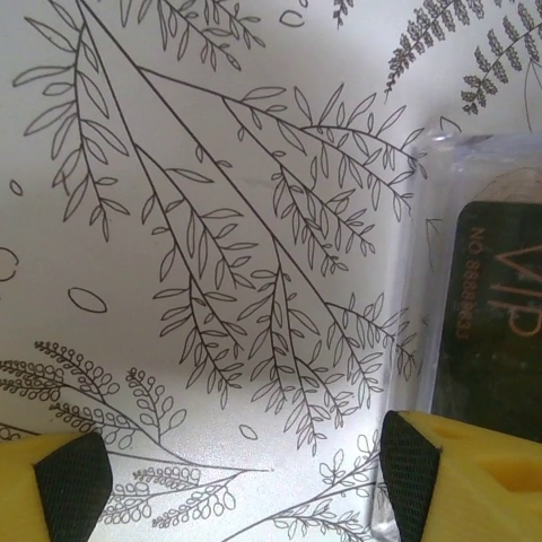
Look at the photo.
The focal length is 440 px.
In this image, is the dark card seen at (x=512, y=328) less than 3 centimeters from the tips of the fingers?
No.

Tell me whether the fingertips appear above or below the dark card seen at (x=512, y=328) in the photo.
Below.

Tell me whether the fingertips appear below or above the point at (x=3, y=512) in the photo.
Above.

